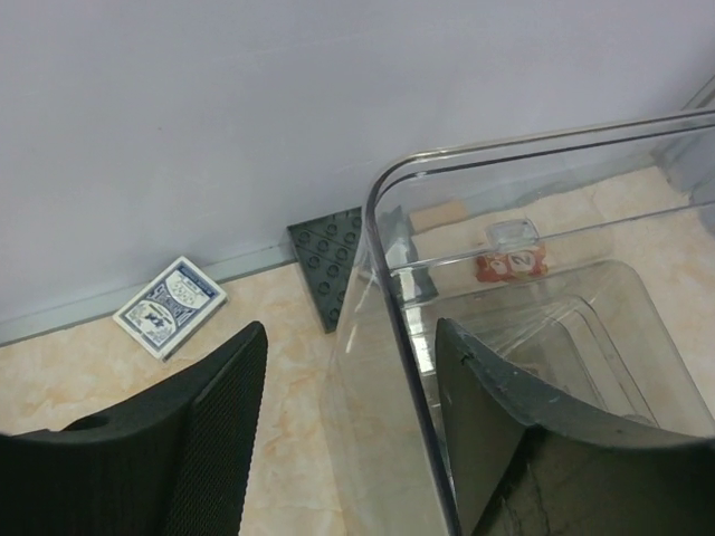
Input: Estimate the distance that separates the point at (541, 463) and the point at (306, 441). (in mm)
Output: 408
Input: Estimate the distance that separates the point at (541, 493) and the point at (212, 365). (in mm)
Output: 68
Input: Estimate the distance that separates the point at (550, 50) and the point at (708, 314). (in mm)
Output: 361
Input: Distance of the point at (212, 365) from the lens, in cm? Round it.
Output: 10
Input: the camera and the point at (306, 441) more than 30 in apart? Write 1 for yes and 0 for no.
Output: 0
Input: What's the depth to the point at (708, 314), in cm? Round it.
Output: 56
